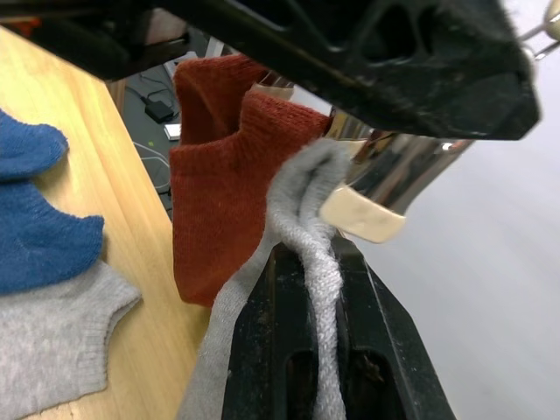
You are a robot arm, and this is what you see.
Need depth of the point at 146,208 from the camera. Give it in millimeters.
about 287 mm

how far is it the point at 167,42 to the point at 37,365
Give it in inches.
about 8.4 in

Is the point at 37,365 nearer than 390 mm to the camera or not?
yes

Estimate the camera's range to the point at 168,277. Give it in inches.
about 10.2 in

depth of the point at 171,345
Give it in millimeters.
about 231 mm

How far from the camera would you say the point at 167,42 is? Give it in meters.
about 0.069 m

